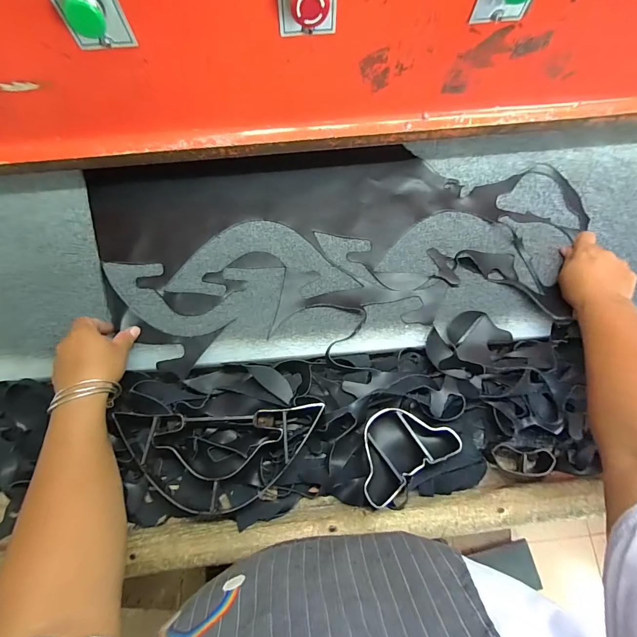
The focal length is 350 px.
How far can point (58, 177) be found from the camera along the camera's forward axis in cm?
54.6

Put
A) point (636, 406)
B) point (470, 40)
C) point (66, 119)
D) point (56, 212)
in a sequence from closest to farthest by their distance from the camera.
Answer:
point (636, 406) → point (470, 40) → point (66, 119) → point (56, 212)

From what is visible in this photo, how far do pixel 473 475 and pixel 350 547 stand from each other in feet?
0.794

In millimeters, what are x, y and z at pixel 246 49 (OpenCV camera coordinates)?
(-82, -307, 403)

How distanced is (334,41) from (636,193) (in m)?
0.531

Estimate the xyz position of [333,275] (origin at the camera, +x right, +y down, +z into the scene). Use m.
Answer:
(0.023, -0.064, 0.519)

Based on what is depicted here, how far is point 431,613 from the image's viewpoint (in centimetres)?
21.9

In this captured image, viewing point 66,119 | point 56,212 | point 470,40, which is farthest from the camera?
point 56,212

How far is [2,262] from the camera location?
1.694 ft

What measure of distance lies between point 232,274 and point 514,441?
45.2cm

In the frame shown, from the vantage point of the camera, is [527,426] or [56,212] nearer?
[527,426]

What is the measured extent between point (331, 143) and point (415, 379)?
0.361 metres

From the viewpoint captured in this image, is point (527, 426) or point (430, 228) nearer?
point (527, 426)

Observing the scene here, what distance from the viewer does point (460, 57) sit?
43.5cm

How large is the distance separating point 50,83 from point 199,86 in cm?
17.3

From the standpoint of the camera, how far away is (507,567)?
3.862 ft

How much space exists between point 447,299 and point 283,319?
0.239 metres

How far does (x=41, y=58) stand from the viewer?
1.288 ft

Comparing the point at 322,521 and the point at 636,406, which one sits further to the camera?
the point at 322,521

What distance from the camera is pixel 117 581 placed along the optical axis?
0.324 meters

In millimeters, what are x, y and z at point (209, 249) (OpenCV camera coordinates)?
(-163, -103, 528)

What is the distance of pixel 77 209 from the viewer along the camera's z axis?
54.1cm

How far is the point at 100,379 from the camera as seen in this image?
0.395 meters
